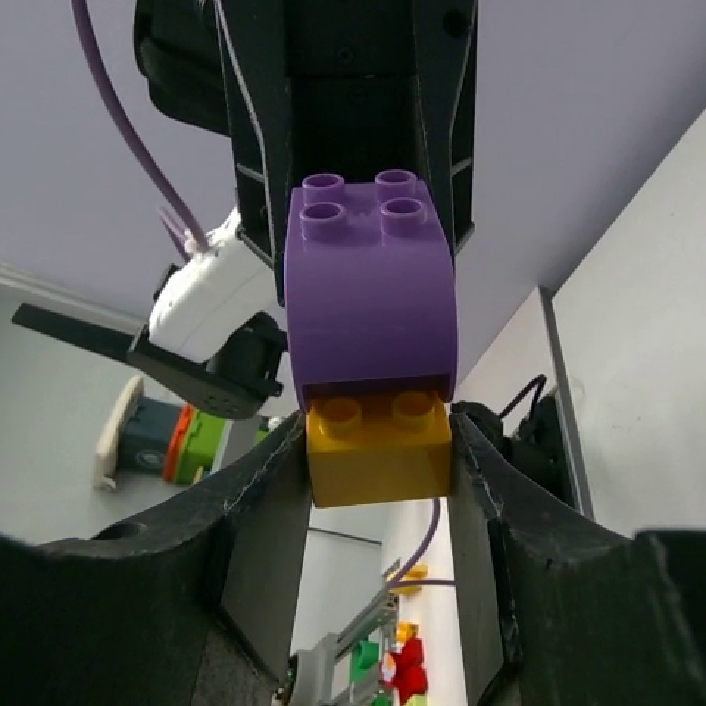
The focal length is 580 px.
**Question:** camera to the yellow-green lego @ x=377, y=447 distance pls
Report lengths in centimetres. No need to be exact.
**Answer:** 11 centimetres

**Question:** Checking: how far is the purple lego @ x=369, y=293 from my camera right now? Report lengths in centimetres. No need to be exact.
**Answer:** 10 centimetres

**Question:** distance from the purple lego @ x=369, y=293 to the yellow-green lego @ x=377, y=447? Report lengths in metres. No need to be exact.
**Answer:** 0.03 metres

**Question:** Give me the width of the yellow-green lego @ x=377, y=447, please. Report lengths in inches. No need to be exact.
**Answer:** 1 inch

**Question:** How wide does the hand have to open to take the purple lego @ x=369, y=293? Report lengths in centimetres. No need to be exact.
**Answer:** 3 centimetres

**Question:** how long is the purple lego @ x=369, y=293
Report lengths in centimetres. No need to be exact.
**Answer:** 4 centimetres

